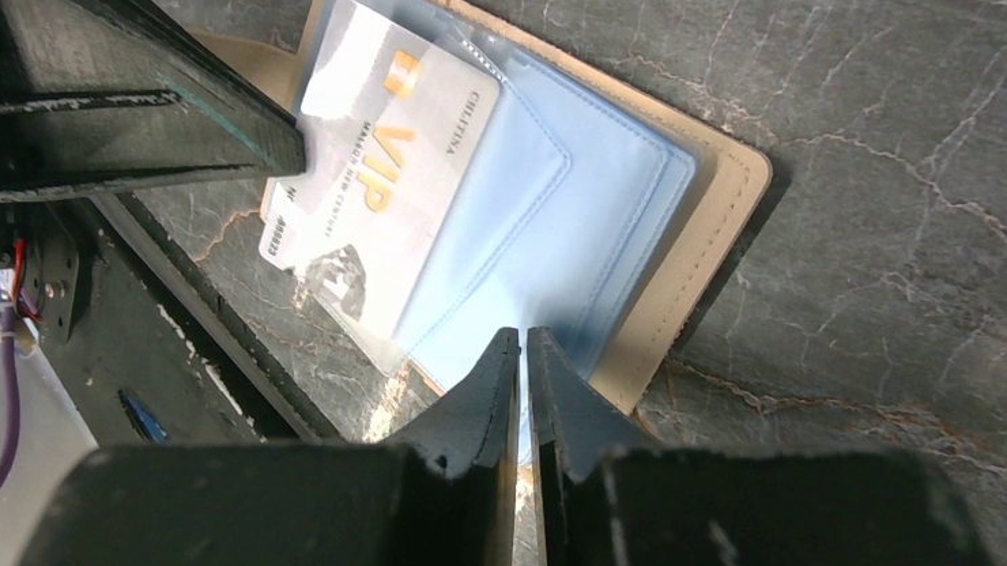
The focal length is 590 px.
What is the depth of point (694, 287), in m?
0.13
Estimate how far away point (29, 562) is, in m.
0.03
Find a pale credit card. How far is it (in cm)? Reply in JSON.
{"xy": [398, 105], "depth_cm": 16.8}
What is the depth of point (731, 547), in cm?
3.0
